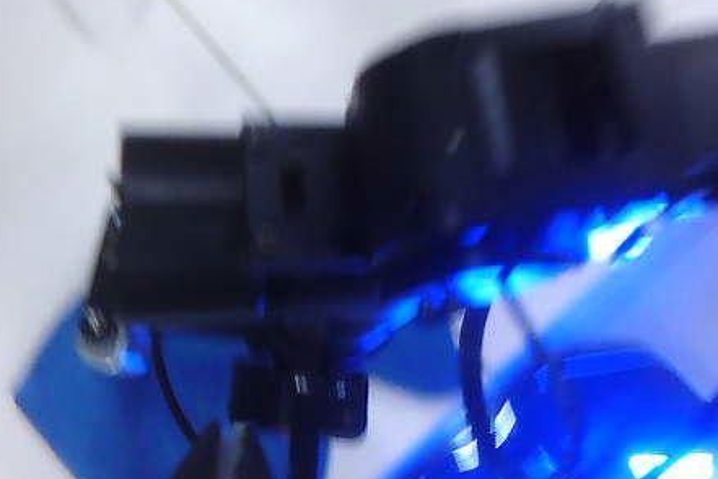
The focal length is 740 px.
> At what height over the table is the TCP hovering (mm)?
Approximately 342 mm.
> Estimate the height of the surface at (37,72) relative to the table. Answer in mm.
Approximately 0 mm.
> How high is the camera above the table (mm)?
Approximately 444 mm.
